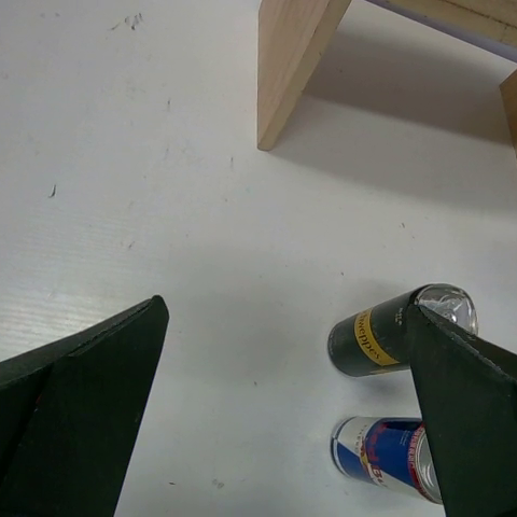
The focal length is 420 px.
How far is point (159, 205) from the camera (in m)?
0.39
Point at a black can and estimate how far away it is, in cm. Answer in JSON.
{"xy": [365, 345], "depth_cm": 33.5}
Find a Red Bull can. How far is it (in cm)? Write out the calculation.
Pixel: (385, 452)
Edges: (381, 485), (401, 418)
Span in pixels = √((401 - 381)² + (485 - 418)²) = 70 px
True span ≈ 5.0 cm
Distance from the camera = focal length × true span / span in pixels = 420 × 5.0 / 70 = 30.0 cm
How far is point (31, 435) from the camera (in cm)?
7.7
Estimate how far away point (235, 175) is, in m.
0.43
